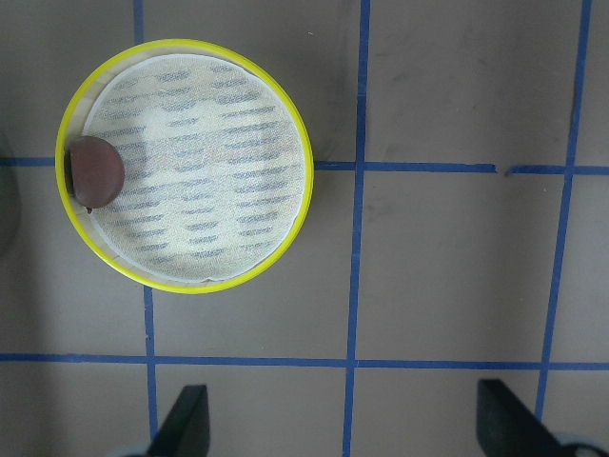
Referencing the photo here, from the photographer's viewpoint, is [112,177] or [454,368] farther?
[454,368]

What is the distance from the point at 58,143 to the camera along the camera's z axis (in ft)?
1.243

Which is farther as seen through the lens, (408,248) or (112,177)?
(408,248)

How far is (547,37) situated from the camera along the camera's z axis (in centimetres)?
47.3

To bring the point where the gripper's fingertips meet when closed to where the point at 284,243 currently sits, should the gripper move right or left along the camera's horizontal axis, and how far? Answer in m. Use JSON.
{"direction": "left", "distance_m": 0.033}

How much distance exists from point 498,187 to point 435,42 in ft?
0.575

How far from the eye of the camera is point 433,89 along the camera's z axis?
482 mm

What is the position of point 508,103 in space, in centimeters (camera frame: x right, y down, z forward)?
(21.9, -13.5, 48.5)

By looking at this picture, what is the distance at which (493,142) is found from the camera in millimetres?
493

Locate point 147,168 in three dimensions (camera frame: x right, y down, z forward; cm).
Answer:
(-15.3, -5.3, 41.2)

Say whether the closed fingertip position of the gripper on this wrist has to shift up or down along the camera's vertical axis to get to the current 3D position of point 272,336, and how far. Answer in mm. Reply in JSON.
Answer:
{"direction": "down", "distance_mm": 74}

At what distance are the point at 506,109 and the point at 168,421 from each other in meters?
0.483

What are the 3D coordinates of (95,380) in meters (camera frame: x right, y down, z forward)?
(-0.266, 0.192, 0.543)

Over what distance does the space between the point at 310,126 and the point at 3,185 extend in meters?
0.358

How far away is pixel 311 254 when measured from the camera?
0.515 m

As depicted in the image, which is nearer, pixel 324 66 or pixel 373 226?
pixel 324 66

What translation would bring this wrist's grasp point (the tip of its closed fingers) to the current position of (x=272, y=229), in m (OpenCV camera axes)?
(-0.047, -0.056, 0.260)

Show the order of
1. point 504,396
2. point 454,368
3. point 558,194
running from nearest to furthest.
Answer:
point 504,396 < point 558,194 < point 454,368

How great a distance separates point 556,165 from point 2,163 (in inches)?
24.74

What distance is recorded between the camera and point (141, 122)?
0.404 m

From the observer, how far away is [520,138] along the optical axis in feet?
1.614

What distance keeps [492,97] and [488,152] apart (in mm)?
60

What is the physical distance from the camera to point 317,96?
0.483 metres

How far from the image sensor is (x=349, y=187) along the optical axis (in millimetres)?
501

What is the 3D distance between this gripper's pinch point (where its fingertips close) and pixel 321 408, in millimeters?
425

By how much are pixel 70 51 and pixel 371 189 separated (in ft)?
1.191

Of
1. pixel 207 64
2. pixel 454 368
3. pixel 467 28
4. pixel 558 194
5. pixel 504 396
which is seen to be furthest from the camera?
pixel 454 368
